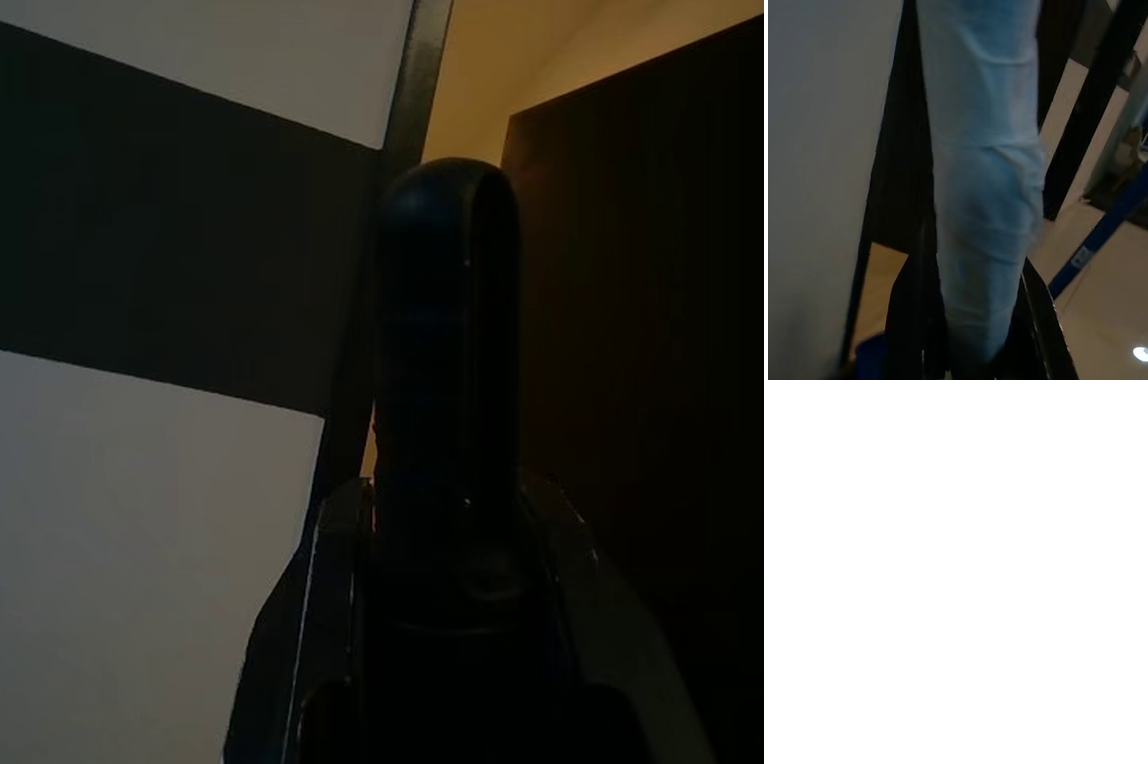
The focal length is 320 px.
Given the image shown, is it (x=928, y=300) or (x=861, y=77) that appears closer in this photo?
(x=928, y=300)

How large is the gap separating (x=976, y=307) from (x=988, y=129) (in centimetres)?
3.3

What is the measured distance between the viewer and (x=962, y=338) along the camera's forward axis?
2.59 inches

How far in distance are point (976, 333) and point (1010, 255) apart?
0.72 inches

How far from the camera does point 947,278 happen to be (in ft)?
0.204

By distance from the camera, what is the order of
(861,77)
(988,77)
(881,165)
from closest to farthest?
(988,77) < (861,77) < (881,165)

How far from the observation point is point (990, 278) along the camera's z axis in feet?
0.196

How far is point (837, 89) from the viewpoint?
1.213 ft

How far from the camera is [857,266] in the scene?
0.566 metres

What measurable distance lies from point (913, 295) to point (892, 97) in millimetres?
415

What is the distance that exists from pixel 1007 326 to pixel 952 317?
12mm

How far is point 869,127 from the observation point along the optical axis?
43.9cm

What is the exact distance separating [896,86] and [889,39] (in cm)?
6.4

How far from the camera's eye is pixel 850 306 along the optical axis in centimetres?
61.1

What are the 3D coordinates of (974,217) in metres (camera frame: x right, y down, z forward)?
(0.003, 0.005, 0.057)

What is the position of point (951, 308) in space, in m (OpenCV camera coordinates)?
(-0.001, 0.023, 0.064)

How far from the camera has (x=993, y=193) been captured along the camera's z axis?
0.056 metres

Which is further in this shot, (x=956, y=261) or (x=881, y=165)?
(x=881, y=165)

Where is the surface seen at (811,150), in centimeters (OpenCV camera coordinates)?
(-17.5, -4.7, 37.8)

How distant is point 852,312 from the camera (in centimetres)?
62.8

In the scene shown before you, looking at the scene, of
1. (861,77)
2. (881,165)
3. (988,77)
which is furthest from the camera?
(881,165)

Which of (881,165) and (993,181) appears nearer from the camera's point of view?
(993,181)
